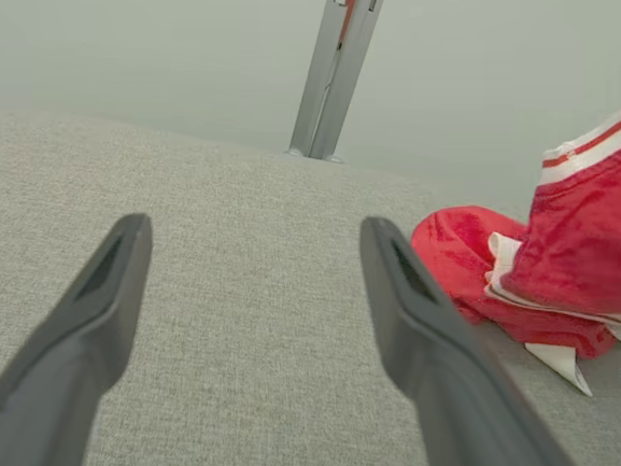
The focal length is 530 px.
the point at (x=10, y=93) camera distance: 71.4 cm
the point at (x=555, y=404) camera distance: 29.0 cm
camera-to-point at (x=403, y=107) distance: 81.7 cm
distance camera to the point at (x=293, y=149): 82.8 cm
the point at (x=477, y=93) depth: 82.0 cm
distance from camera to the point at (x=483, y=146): 87.4 cm
